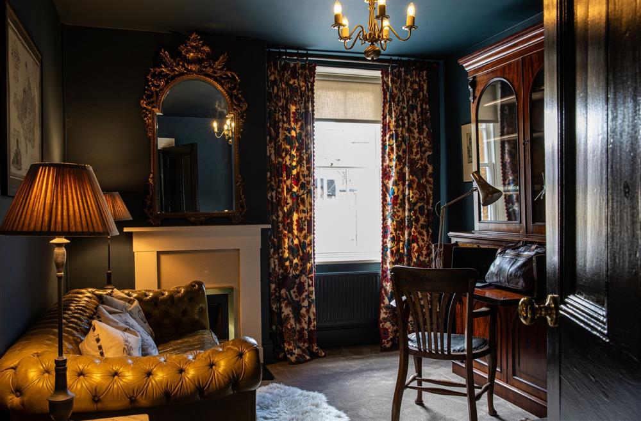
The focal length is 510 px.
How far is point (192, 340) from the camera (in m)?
3.156
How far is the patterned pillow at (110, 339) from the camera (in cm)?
222.9
